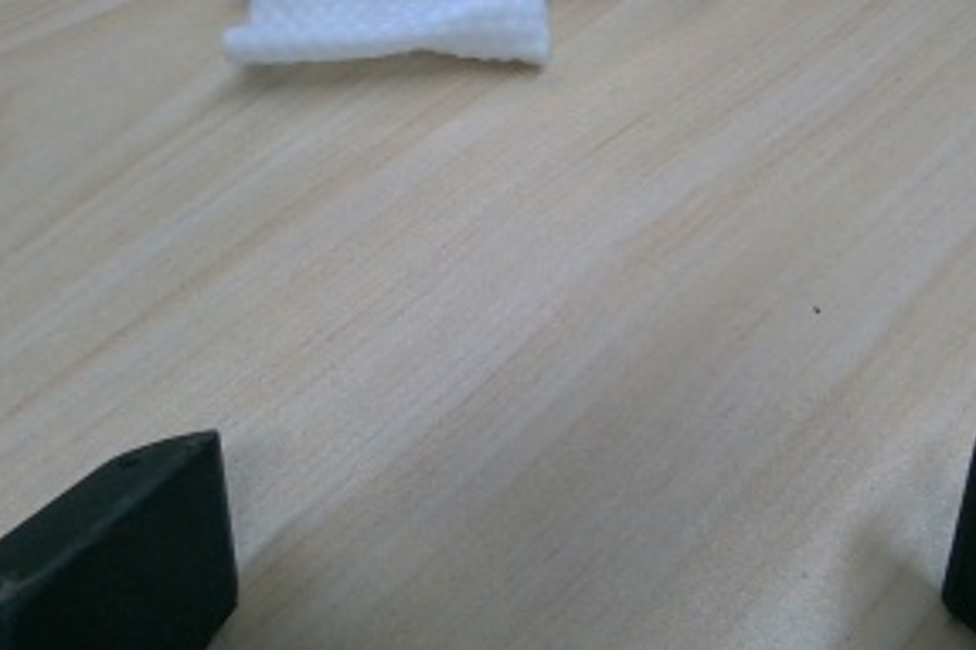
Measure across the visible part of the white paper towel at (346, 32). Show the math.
Real size: about 5.7 cm
Opposite edges: (226, 32), (545, 32)
Apparent size = 545 - 226 = 319 px
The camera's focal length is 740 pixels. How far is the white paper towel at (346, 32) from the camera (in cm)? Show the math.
Distance from the camera = focal length * real size / apparent size = 740 * 5.7 / 319 = 13.2 cm
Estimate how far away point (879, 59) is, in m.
0.144
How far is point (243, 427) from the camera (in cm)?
10.8
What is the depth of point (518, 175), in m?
0.130
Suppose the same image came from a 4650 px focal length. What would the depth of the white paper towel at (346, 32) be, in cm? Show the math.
Distance from the camera = focal length * real size / apparent size = 4650 * 5.7 / 319 = 83.1 cm
